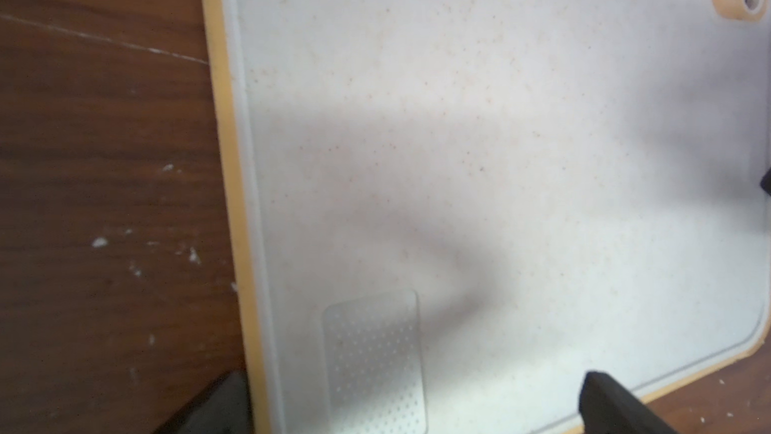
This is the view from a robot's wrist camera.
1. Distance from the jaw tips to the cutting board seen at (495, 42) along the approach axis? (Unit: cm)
6.0 cm
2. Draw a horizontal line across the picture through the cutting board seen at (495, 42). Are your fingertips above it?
No
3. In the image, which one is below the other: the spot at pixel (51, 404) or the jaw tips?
The spot at pixel (51, 404)
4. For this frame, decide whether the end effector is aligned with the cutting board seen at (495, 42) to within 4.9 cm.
No
